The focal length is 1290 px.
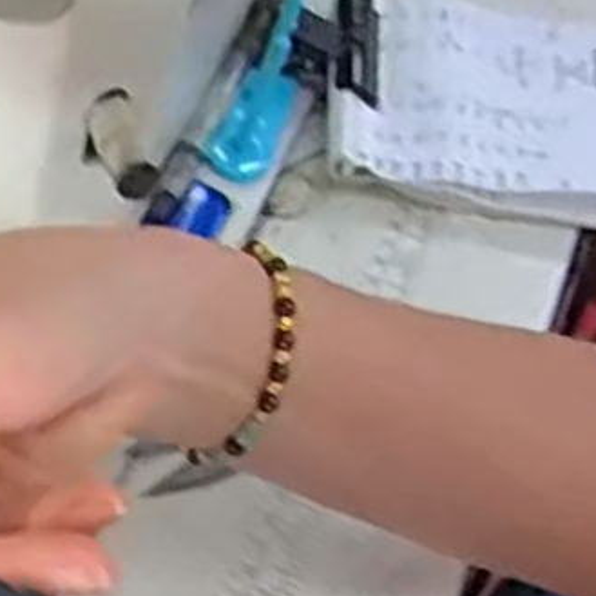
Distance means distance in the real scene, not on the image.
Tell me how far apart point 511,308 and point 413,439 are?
190 millimetres

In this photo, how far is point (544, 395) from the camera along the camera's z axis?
364 mm

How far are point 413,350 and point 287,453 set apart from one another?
42mm

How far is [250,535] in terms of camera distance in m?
0.417

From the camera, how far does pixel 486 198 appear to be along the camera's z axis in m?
0.515

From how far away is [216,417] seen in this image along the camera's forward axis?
0.306 m

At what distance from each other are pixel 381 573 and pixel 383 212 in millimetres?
155

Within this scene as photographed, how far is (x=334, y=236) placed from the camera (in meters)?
0.506

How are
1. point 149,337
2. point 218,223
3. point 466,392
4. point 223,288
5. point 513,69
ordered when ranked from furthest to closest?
point 513,69 → point 218,223 → point 466,392 → point 223,288 → point 149,337

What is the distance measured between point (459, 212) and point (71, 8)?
0.700ft

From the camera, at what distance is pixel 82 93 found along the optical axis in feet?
1.302

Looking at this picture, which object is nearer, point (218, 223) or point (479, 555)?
point (479, 555)

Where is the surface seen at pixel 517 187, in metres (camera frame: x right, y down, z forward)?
(0.084, -0.042, 0.510)

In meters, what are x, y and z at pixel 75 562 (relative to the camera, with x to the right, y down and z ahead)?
(-0.040, 0.048, 0.230)

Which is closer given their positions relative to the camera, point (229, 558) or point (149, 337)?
point (149, 337)

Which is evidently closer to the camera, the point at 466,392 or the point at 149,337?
the point at 149,337

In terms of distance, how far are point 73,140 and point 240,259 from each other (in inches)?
4.86

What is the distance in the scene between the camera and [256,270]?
30.8 centimetres

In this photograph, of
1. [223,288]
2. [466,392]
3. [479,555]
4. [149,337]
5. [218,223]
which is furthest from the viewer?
[218,223]

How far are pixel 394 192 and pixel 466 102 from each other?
0.055m

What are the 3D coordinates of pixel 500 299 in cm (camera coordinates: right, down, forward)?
(7.9, 0.1, 51.7)

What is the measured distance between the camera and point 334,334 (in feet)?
1.022

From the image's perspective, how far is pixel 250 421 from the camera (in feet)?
1.015
